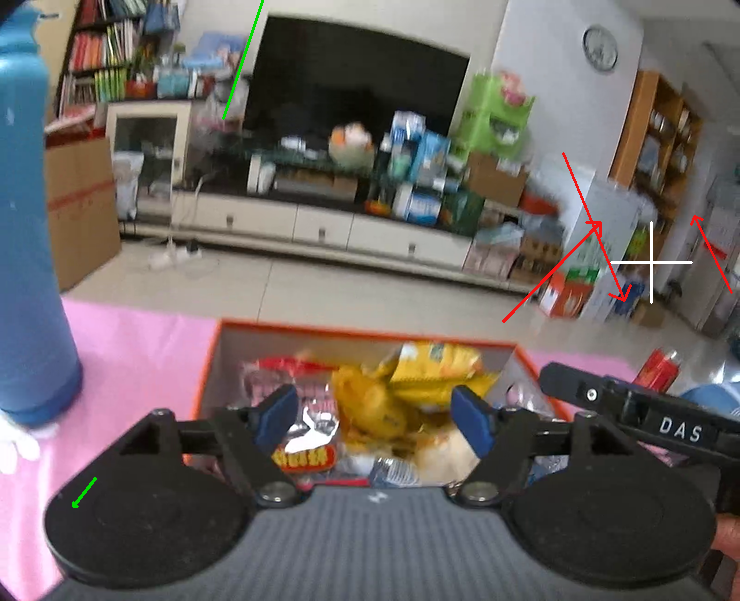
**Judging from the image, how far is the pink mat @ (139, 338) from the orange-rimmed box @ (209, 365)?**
about 209 mm

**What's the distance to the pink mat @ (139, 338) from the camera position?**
about 342 mm

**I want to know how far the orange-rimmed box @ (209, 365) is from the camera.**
about 220 mm

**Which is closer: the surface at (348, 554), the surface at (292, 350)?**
the surface at (348, 554)

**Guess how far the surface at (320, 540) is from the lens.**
about 49 mm

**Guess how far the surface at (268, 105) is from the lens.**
about 1395 mm

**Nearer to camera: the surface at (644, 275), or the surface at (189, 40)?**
the surface at (189, 40)

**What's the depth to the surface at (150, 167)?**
about 1275 mm

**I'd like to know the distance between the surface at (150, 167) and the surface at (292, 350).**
about 1587 mm

